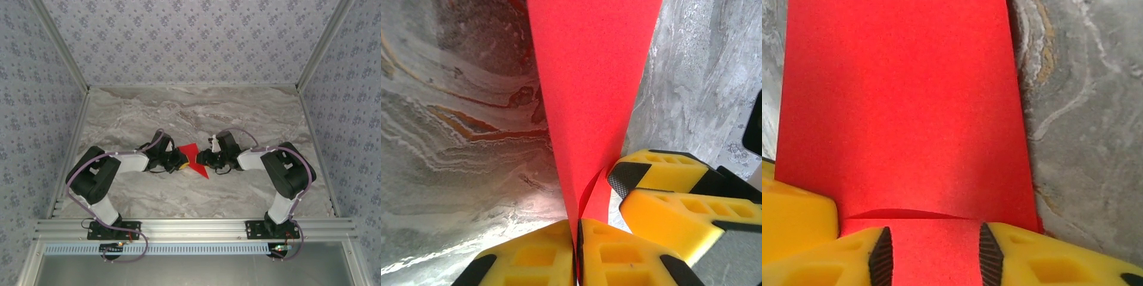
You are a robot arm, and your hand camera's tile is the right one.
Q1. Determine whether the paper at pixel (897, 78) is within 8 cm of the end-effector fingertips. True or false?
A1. True.

